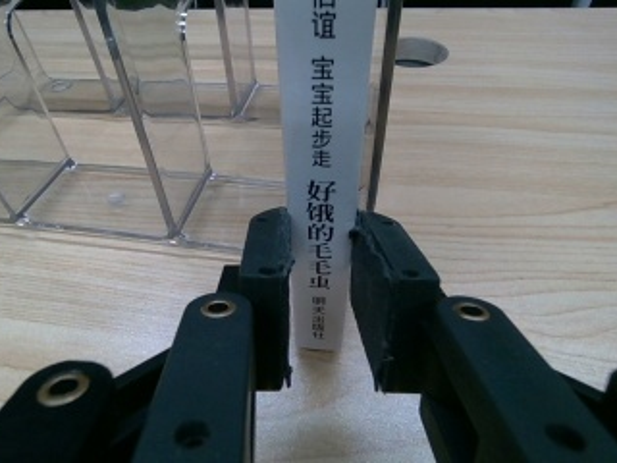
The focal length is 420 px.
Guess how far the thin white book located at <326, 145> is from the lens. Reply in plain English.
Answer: It's about 84 millimetres away.
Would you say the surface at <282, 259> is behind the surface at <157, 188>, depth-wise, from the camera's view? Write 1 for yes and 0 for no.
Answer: 0
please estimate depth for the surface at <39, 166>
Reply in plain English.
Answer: Around 198 millimetres.
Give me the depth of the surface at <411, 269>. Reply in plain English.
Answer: 78 millimetres from the camera.
